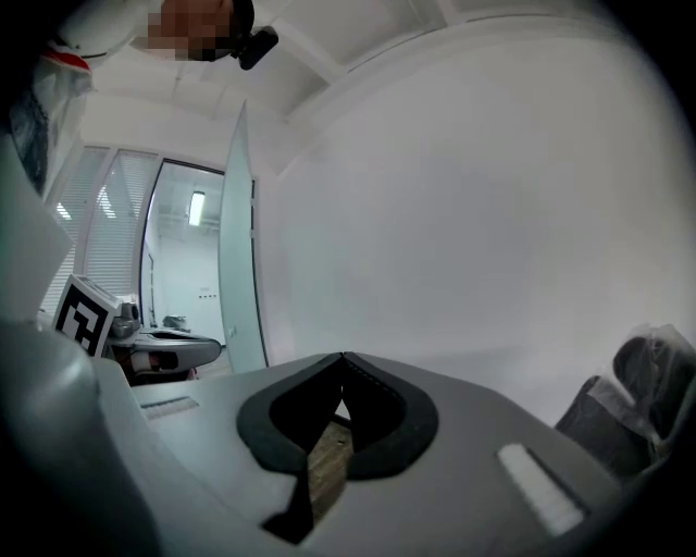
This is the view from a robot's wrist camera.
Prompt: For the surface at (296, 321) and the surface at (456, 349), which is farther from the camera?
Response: surface at (296, 321)

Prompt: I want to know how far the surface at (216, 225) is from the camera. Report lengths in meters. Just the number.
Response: 3.485

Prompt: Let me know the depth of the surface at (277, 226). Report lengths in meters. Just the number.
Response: 1.437

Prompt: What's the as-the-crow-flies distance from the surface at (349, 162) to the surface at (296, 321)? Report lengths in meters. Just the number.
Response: 1.226

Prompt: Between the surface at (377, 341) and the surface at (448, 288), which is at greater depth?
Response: surface at (377, 341)

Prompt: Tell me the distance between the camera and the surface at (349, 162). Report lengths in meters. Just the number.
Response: 0.943

